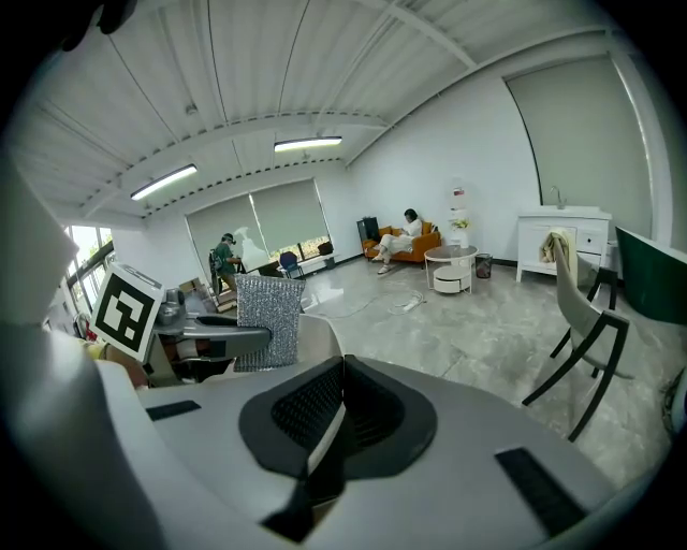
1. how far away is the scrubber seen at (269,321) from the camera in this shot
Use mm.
194 mm
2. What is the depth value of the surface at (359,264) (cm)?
390.6 cm
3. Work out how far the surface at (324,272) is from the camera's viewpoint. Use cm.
409.9 cm
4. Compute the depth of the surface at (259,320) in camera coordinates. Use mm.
188 mm
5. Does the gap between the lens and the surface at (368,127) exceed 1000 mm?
Yep
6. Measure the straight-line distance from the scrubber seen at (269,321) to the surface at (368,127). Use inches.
141.2 in
